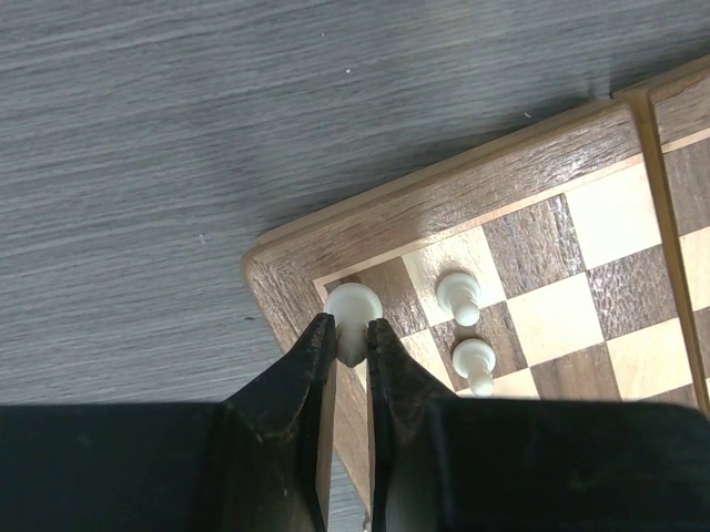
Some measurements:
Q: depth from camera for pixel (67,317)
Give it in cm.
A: The camera is 20.9 cm from pixel (67,317).
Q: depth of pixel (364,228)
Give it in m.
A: Depth: 0.168 m.
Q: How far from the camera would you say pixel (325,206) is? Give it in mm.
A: The depth is 193 mm.
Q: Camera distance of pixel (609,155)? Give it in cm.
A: The depth is 15.8 cm.
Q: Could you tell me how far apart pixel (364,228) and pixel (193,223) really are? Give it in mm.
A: 74 mm or so.
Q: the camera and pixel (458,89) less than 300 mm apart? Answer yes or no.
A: yes
